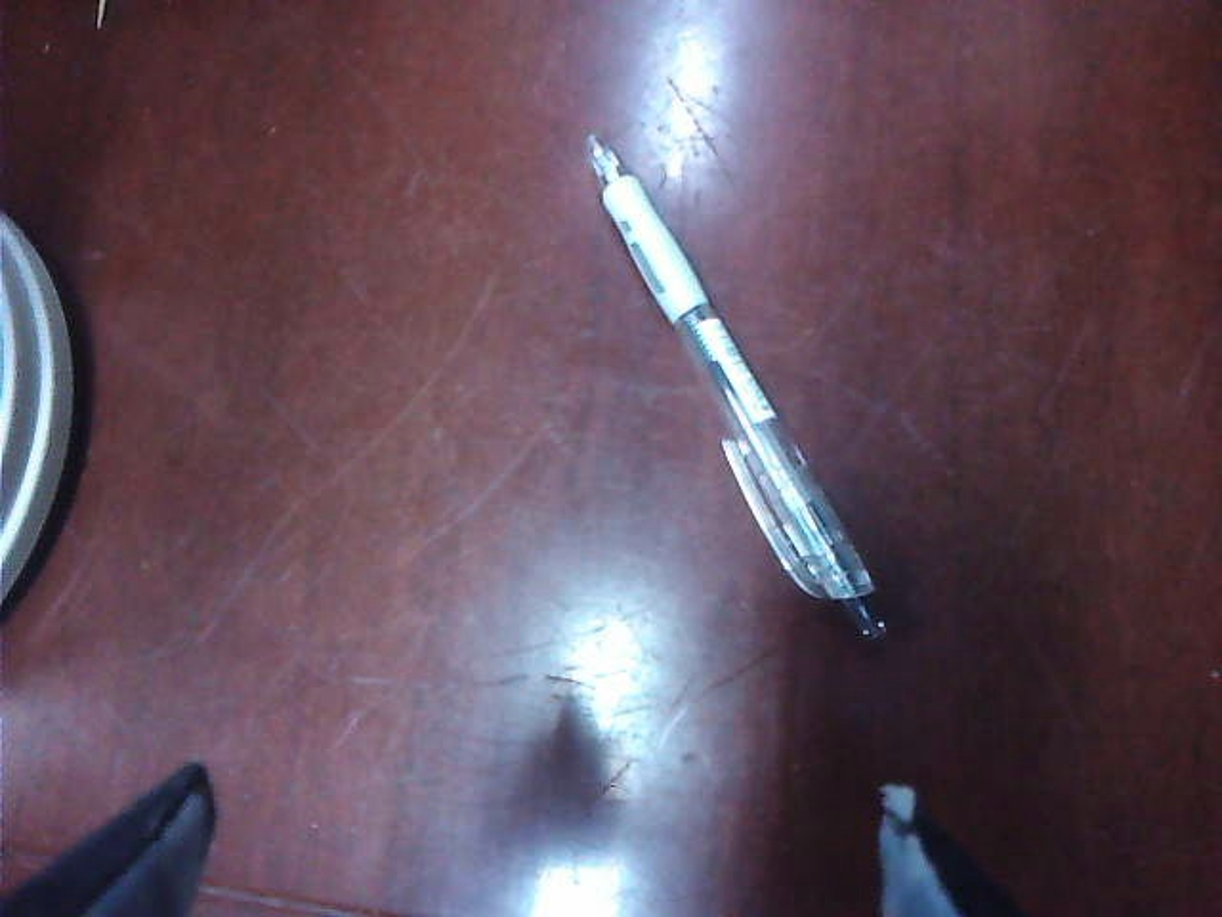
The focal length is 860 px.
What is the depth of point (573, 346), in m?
0.219
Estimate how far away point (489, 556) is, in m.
0.210
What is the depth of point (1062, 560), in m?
0.191
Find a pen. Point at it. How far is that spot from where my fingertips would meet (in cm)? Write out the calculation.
Where the fingertips would meet: pixel (542, 808), depth ≈ 9.5 cm
Pen: pixel (791, 507), depth ≈ 20.1 cm
Forward = object depth − fingertip depth = 20.1 − 9.5 = 10.6 cm
Right of the fingertips ≈ 4.7 cm
Down from the fingertips ≈ -2.7 cm
Straight-line distance = √(forward² + right² + down²) = √(10.6² + 4.7² + (-2.7)²) = 11.9 cm
